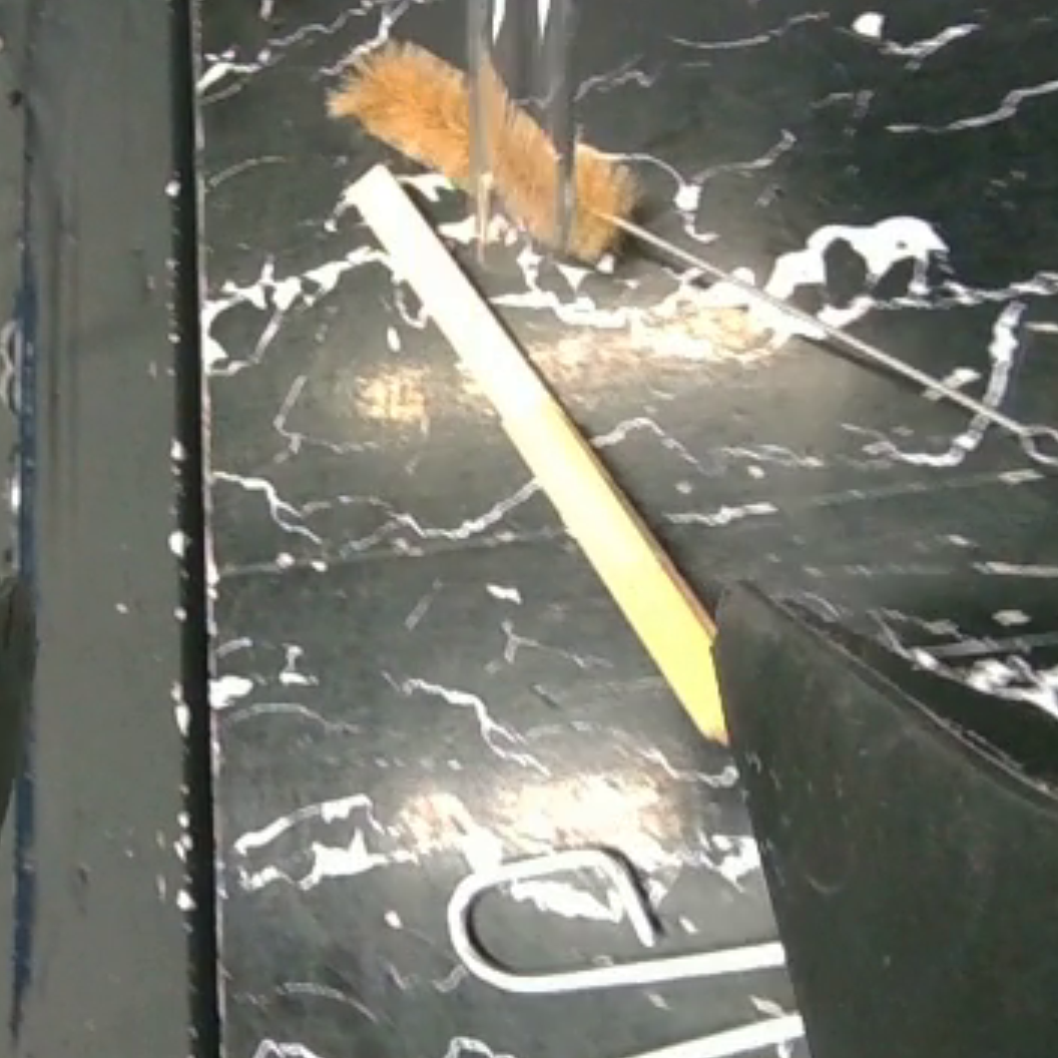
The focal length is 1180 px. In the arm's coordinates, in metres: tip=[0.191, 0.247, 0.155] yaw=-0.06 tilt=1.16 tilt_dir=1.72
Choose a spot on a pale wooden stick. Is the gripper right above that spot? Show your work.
Pale wooden stick: pixel (644, 578)
Going straight down, the gripper lands at: (649, 668)
Error right in the image ≈ 0.004 m
Error up in the image ≈ 0.018 m
Image right, in the arm's axes = (cos(yaw), sin(yaw)) = (cos(-0.06), sin(-0.06)) = (0.998, -0.060)
Image up, in the arm's axes = (-sin(yaw), cos(yaw)) = (0.060, 0.998)
Move = error right × image right + error up × image up = 0.004 × (0.998, -0.060) + 0.018 × (0.060, 0.998) = (0.005, 0.018) m
Goal = tip + move = (0.191, 0.247) + (0.005, 0.018) = (0.196, 0.265) m
Length of the move = √(0.005² + 0.018²) = 0.019 m
Lined up (within 0.02 m)? 0.019 < 0.02, so yes
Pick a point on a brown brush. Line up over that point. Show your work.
Brown brush: pixel (404, 94)
Going straight down, the gripper lands at: (649, 668)
Error right in the image ≈ -0.050 m
Error up in the image ≈ 0.150 m
Image right, in the arm's axes = (cos(yaw), sin(yaw)) = (cos(-0.06), sin(-0.06)) = (0.998, -0.060)
Image up, in the arm's axes = (-sin(yaw), cos(yaw)) = (0.060, 0.998)
Move = error right × image right + error up × image up = -0.050 × (0.998, -0.060) + 0.150 × (0.060, 0.998) = (-0.041, 0.153) m
Goal = tip + move = (0.191, 0.247) + (-0.041, 0.153) = (0.150, 0.400) m
Length of the move = √((-0.041)² + 0.153²) = 0.158 m
Lined up before the move (within 0.02 m)? 0.158 ≥ 0.02, so no
